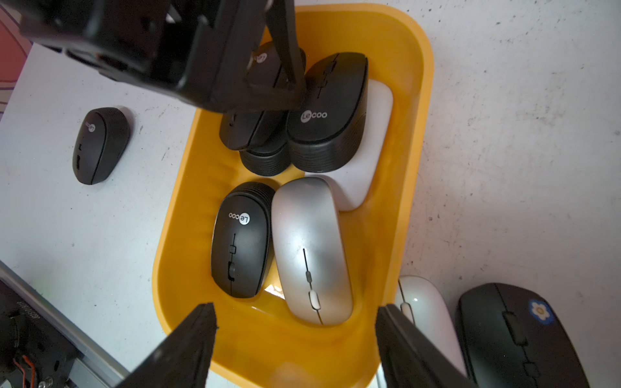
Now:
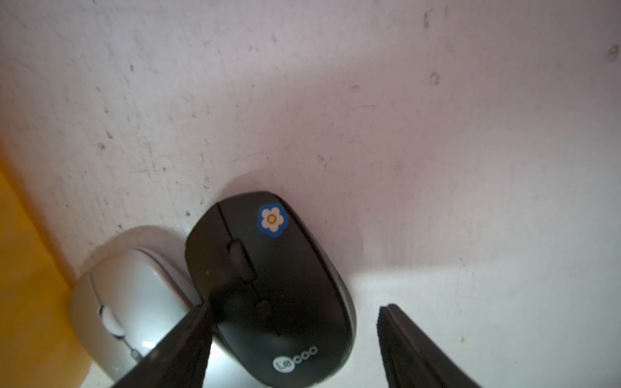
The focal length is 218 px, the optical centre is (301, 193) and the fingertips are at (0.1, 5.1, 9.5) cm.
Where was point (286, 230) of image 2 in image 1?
[551, 323]
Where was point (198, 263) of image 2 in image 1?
[471, 314]
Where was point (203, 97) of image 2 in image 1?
[506, 224]
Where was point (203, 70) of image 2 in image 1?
[513, 211]
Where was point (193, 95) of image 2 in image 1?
[500, 220]
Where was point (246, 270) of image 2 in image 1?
[519, 335]
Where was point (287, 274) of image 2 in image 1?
[551, 355]
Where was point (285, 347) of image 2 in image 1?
out of view
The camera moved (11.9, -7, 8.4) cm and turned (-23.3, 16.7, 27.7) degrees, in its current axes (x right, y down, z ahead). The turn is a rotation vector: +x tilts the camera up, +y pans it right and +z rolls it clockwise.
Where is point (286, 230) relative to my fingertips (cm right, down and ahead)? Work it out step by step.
Match in image 1: (551, 323)
Lens distortion: small
Without the rotation = (551, 323) rotated by (23.3, -16.7, -27.7) degrees = (437, 128)
Disparity in x = 437 - 286 = 151 px
Pixels from centre = 437 - 301 = 136 px
Depth = (focal length * move right - pixels from centre * move ahead) / disparity = (218 * 11.9 - 136 * 8.4) / 151 = (2594.2 - 1142.4) / 151 = 1451.8 / 151 = 9.6 cm
Right of the camera = (x - centre x) * depth / focal length = (286 - 301) * 9.6 / 218 = -0.7 cm
Down from the camera = (y - centre y) * depth / focal length = (230 - 193) * 9.6 / 218 = 1.6 cm
From the fingertips = (right, down, depth) - fingertips = (-0.7, 1.6, 9.6) - (0.1, 5.1, 9.5) = (-0.8, -3.5, 0.1) cm
Between the fingers? no
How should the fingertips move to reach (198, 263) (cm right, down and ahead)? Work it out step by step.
Match in image 1: (471, 314)
Lens distortion: small
Without the rotation = (471, 314) rotated by (23.3, -16.7, -27.7) degrees = (390, 150)
Disparity in x = 390 - 198 = 192 px
Pixels from centre = 390 - 301 = 89 px
Depth = (focal length * move right - pixels from centre * move ahead) / disparity = (218 * 11.9 - 89 * 8.4) / 192 = (2594.2 - 747.6) / 192 = 1846.6 / 192 = 9.6 cm
Right of the camera ~ -4.5 cm
Down from the camera ~ 2.8 cm
From the fingertips = (right, down, depth) - fingertips = (-4.5, 2.8, 9.6) - (0.1, 5.1, 9.5) = (-4.6, -2.3, 0.1) cm
Between the fingers? no
